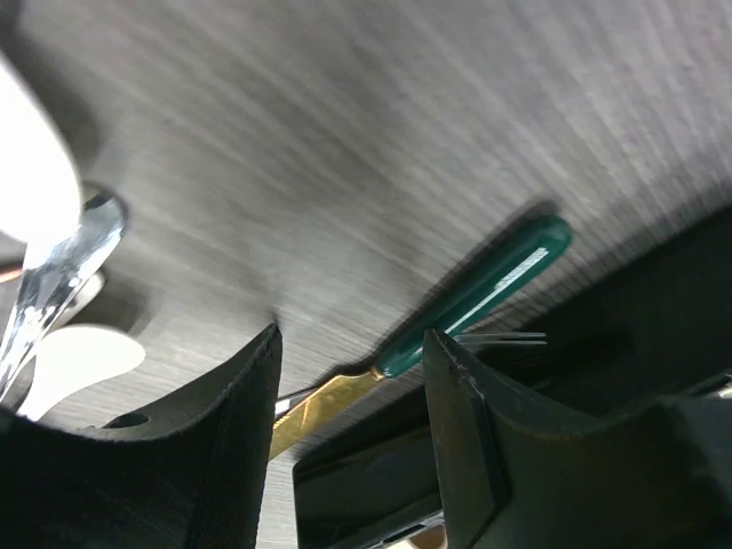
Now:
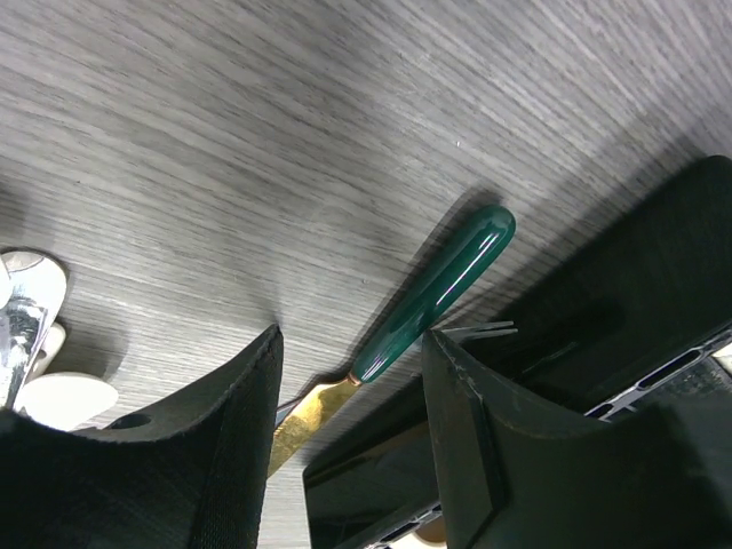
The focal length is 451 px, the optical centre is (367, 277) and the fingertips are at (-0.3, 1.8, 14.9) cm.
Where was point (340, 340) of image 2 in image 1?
[371, 332]
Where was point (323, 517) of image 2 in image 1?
[313, 517]
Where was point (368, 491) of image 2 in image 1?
[369, 490]
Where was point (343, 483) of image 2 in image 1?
[341, 481]
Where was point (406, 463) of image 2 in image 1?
[411, 463]
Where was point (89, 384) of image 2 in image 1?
[116, 339]
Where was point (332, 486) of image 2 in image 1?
[325, 483]
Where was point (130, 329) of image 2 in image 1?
[170, 289]
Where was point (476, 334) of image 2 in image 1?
[500, 342]
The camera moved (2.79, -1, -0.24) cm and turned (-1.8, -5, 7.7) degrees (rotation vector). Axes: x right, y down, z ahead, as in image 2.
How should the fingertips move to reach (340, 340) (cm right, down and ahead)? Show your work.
Match in image 1: (371, 332)
Lens distortion: small
Corrected for the turn = (371, 332) rotated by (1.8, 5, -7.7) degrees = (417, 314)
Disparity in x = 417 - 340 = 77 px
Pixels from centre = 417 - 367 = 50 px
Depth = (focal length × move right - pixels from centre × move ahead) / disparity = (451 × 2.79 - 50 × (-0.24)) / 77 = (1258.29 - (-12)) / 77 = 1270.29 / 77 = 16.5 cm
Right of the camera = (x - centre x) × depth / focal length = (340 - 367) × 16.5 / 451 = -1.0 cm
Down from the camera = (y - centre y) × depth / focal length = (340 - 277) × 16.5 / 451 = 2.3 cm
Offset = (right, down, depth) - fingertips = (-1.0, 2.3, 16.5) - (-0.3, 1.8, 14.9) = (-0.7, 0.5, 1.6) cm
Is that point where the fingertips would close? maybe
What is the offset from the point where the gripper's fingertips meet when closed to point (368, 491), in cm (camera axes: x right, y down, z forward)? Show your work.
Match in image 1: (369, 490)
Lens distortion: small
Corrected for the turn = (369, 490) rotated by (1.8, 5, -7.7) degrees = (435, 470)
Disparity in x = 435 - 368 = 67 px
Pixels from centre = 435 - 367 = 68 px
Depth = (focal length × move right - pixels from centre × move ahead) / disparity = (451 × 2.79 - 68 × (-0.24)) / 67 = (1258.29 - (-16.32)) / 67 = 1274.61 / 67 = 19.0 cm
Right of the camera = (x - centre x) × depth / focal length = (368 - 367) × 19.0 / 451 = 0.0 cm
Down from the camera = (y - centre y) × depth / focal length = (491 - 277) × 19.0 / 451 = 9.0 cm
Offset = (right, down, depth) - fingertips = (0.0, 9.0, 19.0) - (-0.3, 1.8, 14.9) = (0.3, 7.2, 4.1) cm
Is that point where the fingertips would close? no
